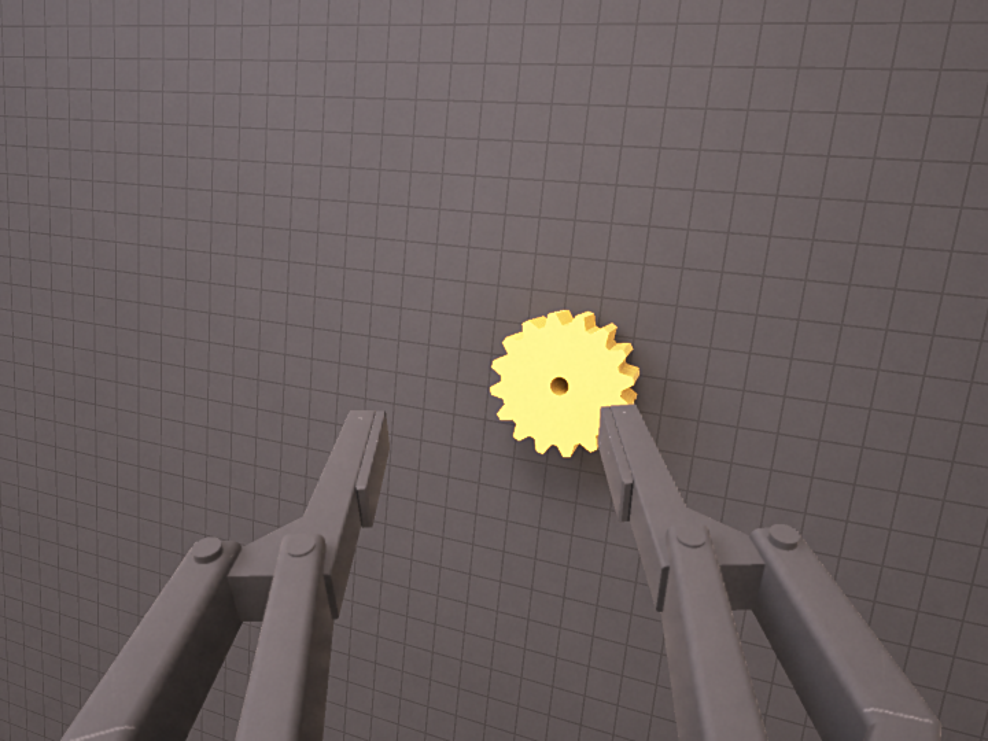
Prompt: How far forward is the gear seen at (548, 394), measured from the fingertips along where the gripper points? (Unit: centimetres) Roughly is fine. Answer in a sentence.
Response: The gear seen at (548, 394) lies ahead of the gripper tips, along the gripper axis, by 7 cm.

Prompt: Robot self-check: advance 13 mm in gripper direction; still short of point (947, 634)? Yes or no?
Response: yes

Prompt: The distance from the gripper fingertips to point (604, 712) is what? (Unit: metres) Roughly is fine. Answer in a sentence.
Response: Measured from the fingertips, point (604, 712) is 0.17 m away.

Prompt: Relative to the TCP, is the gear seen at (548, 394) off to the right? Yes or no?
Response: yes

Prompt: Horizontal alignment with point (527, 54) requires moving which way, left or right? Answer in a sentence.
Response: Aligning the TCP with point (527, 54) requires a shift to the right.

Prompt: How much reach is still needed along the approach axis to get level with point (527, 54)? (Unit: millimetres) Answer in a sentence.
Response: For the fingertips to be even with point (527, 54), the arm must advance 135 mm.

